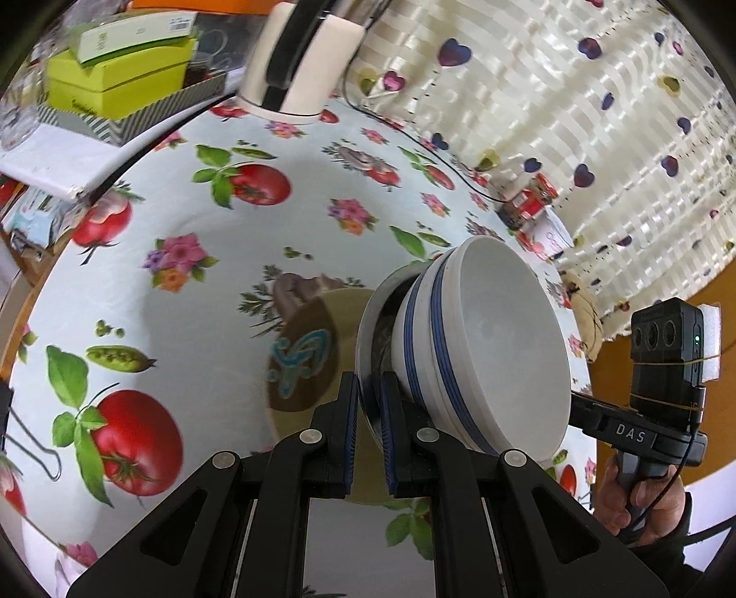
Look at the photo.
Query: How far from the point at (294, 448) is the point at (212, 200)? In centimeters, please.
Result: 23.2
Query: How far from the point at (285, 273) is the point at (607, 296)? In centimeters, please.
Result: 114.2
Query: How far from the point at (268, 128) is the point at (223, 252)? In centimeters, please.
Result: 22.0
